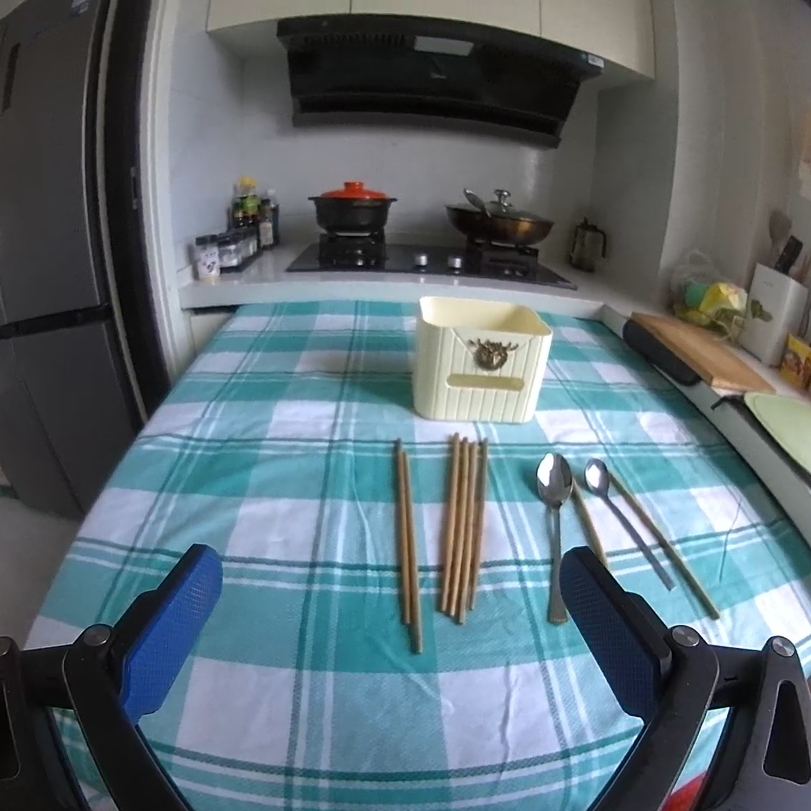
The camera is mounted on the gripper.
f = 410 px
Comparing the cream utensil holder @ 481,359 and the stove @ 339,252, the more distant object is the stove.
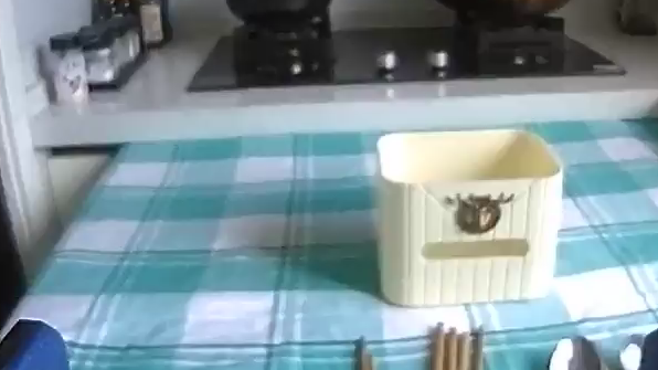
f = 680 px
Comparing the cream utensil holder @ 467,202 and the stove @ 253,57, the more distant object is the stove.
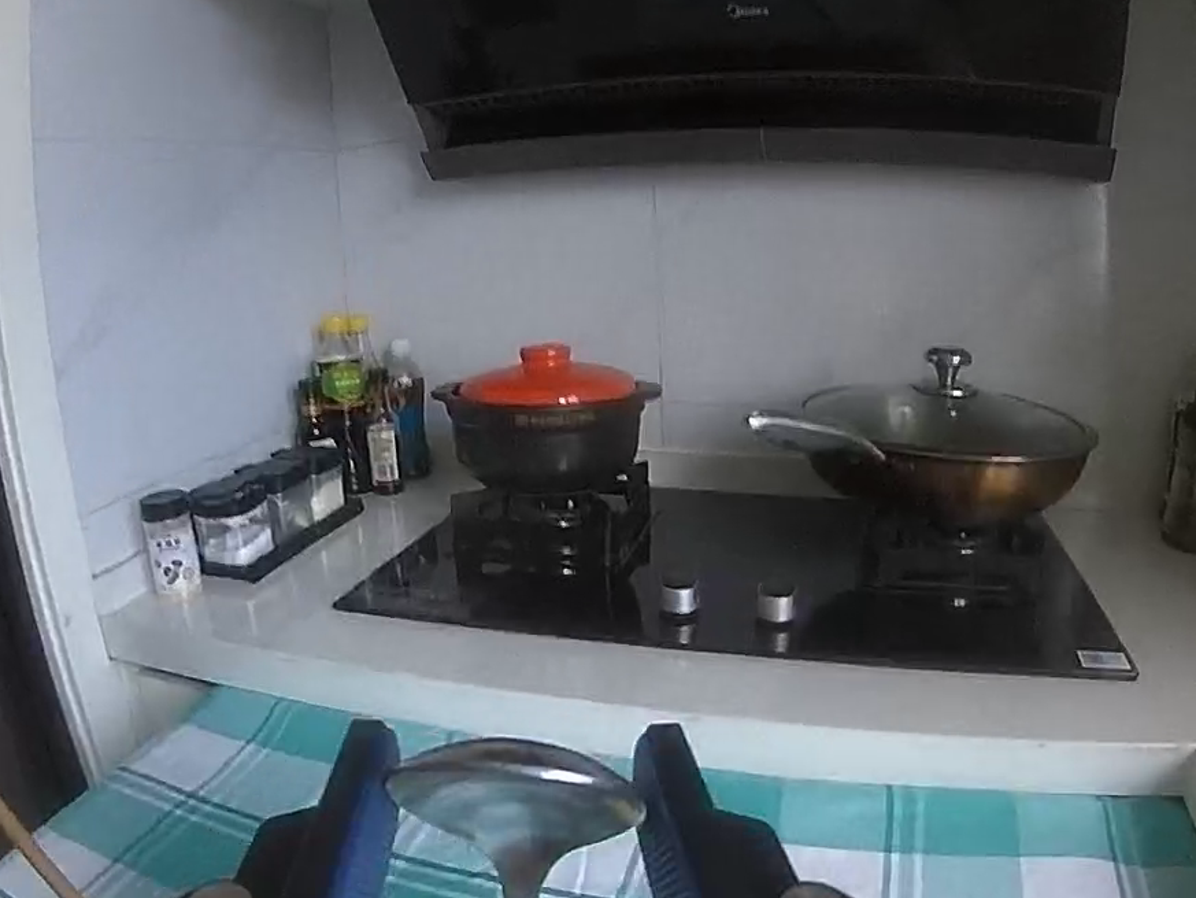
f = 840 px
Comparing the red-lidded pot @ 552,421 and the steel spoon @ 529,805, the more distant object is the red-lidded pot.
